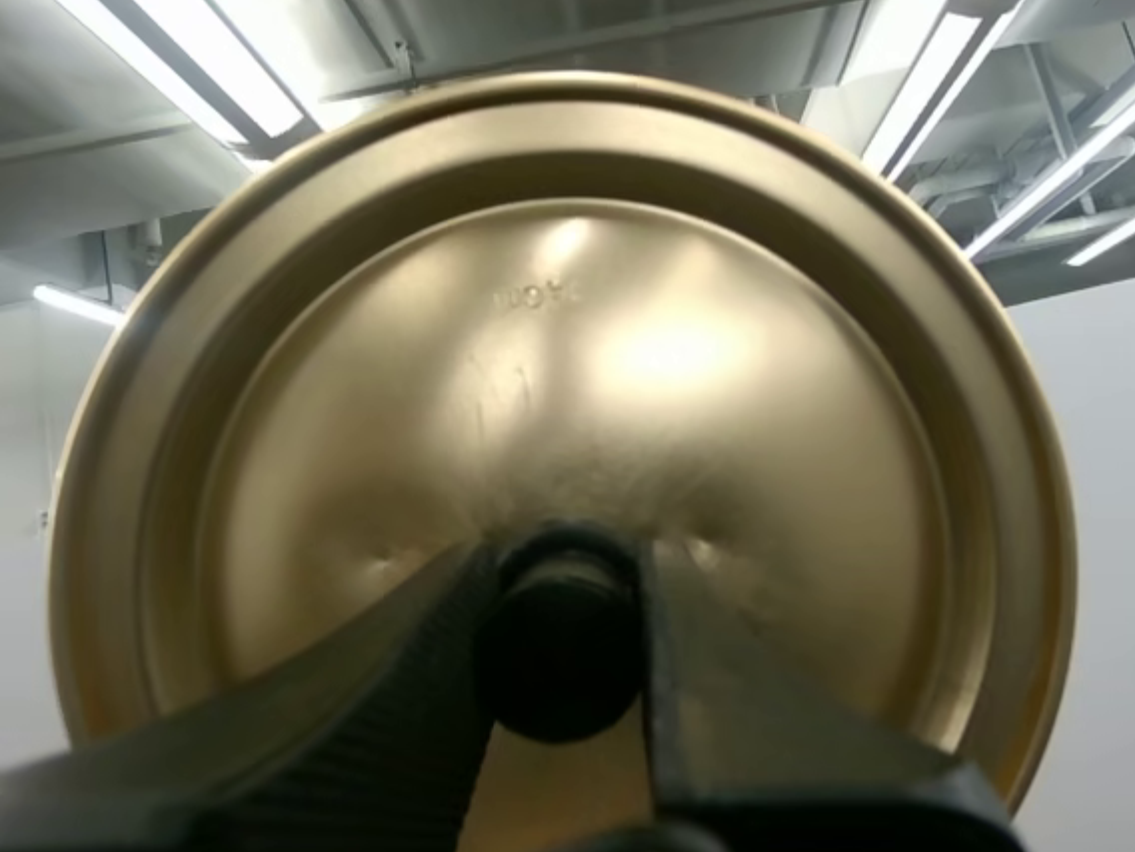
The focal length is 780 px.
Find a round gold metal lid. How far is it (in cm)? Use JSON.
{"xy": [464, 369], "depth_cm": 14.4}
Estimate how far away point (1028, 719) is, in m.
0.14
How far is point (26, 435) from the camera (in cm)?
292.9
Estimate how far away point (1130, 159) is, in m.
4.51
